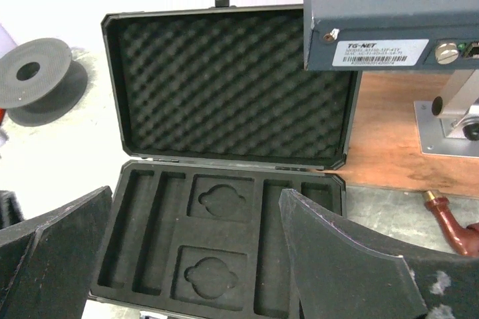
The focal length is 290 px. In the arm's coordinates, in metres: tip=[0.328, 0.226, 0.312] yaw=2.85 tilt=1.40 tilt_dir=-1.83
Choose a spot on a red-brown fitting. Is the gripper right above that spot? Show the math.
Red-brown fitting: pixel (464, 238)
Going straight down, the gripper lands at: (242, 273)
Error right in the picture ≈ 0.279 m
Error up in the picture ≈ 0.036 m
Picture right, in the arm's axes = (cos(yaw), sin(yaw)) = (cos(2.85), sin(2.85)) = (-0.958, 0.287)
Picture up, in the arm's axes = (-sin(yaw), cos(yaw)) = (-0.287, -0.958)
Move = error right × picture right + error up × picture up = 0.279 × (-0.958, 0.287) + 0.036 × (-0.287, -0.958) = (-0.278, 0.046) m
Target = tip + move = (0.328, 0.226) + (-0.278, 0.046) = (0.050, 0.272) m
Length of the move = √((-0.278)² + 0.046²) = 0.282 m
Lined up (within 0.02 m)? 0.282 ≥ 0.02, so no
